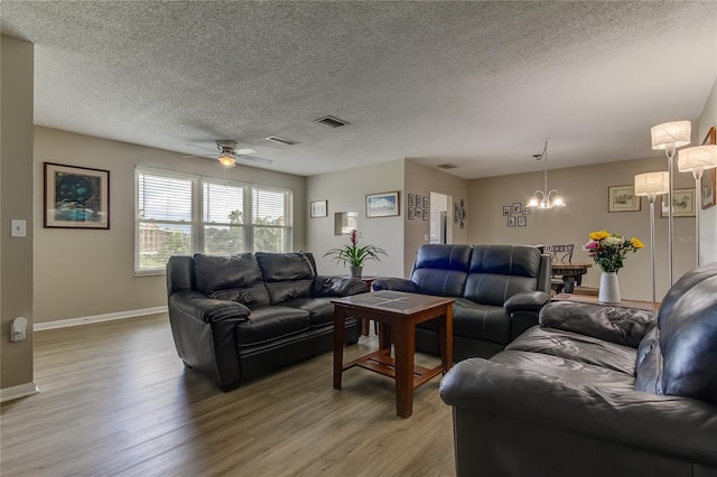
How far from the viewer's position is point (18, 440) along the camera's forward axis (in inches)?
74.3

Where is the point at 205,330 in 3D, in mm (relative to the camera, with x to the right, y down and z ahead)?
(-1121, 678, 2504)

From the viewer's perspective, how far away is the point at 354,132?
14.3ft

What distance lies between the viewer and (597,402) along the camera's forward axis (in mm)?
1030

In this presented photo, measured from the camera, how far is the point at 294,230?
7184 mm

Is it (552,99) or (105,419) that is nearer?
(105,419)

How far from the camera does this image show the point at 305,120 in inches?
154

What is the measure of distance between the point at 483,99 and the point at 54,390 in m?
4.29

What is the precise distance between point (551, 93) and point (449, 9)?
1.70 m

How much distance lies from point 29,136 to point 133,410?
2107 mm

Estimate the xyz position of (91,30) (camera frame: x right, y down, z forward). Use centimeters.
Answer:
(-176, -137, 224)

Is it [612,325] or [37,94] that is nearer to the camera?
[612,325]

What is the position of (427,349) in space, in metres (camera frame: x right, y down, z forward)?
(0.65, 1.05, 3.22)

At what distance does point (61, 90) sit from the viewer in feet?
10.3

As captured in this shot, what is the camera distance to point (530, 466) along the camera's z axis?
1.15m

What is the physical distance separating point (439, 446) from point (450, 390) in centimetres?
82

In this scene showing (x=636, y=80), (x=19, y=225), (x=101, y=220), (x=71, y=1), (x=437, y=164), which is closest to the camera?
(x=71, y=1)

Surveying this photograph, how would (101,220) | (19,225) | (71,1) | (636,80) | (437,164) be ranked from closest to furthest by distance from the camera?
(71,1)
(19,225)
(636,80)
(101,220)
(437,164)

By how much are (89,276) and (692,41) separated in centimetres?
654

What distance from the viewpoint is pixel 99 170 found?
462 centimetres

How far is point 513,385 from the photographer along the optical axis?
3.81 ft

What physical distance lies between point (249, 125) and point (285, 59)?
66.5 inches

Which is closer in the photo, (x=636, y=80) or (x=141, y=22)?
(x=141, y=22)
